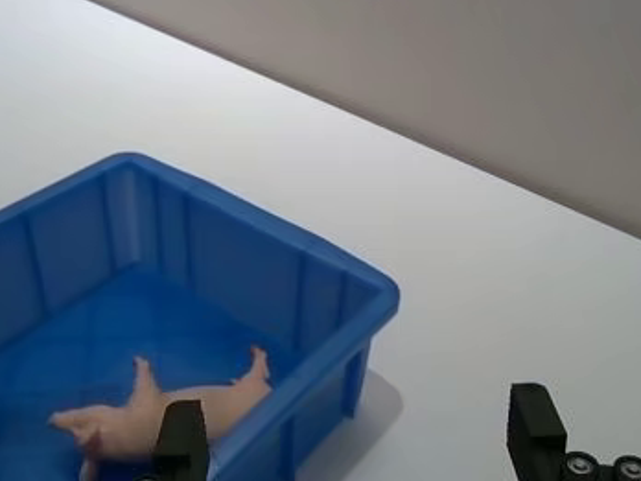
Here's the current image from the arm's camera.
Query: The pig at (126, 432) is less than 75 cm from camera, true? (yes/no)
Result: Yes.
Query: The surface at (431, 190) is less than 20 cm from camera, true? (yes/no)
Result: No.
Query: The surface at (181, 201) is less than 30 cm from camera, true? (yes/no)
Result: No.
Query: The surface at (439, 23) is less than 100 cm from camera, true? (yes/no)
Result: Yes.
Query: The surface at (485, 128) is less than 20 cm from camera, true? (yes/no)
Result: No.
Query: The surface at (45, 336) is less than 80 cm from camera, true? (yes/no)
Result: Yes.
